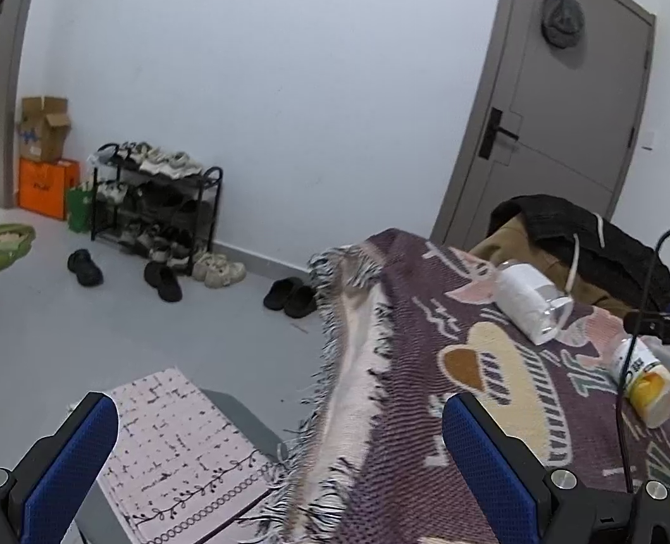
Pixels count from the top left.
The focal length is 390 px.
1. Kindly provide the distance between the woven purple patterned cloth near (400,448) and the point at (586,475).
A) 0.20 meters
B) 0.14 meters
A)
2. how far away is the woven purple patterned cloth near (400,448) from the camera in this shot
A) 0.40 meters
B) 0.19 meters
B)
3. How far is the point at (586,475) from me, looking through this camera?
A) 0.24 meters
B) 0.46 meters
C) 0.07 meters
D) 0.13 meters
A)
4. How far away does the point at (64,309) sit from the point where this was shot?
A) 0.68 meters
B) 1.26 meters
B)
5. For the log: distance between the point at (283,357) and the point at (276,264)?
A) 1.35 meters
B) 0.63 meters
B)
